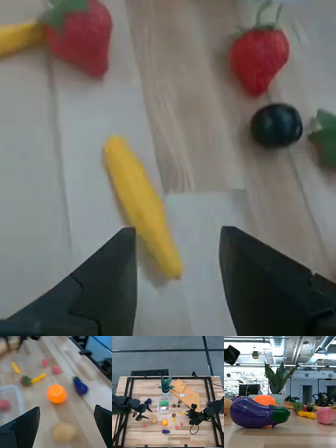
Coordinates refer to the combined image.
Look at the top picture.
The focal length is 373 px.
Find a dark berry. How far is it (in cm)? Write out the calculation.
Position in the image: (278, 124)
Opposite edges: (251, 130), (301, 120)
Apparent size = sqrt((301 - 251)^2 + (130 - 120)^2) = 51 px
Real size ≈ 2.5 cm
Depth = focal length * real size / apparent size = 373 * 2.5 / 51 = 18.3 cm
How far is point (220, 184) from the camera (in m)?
0.181
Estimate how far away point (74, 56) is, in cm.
17.5
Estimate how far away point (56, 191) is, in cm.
15.6
